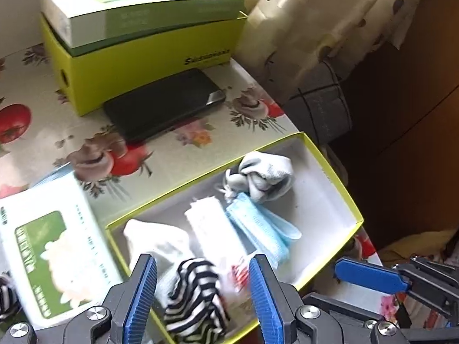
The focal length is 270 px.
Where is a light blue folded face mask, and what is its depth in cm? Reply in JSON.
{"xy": [261, 230], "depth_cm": 26.1}
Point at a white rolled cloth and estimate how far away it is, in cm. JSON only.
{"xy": [211, 224], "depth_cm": 26.4}
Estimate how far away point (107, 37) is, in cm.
23.5
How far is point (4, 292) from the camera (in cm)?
19.2
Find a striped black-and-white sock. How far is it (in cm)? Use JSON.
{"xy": [196, 300], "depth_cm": 21.3}
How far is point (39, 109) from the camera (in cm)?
30.4
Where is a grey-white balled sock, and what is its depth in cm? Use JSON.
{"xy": [263, 173], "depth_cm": 26.3}
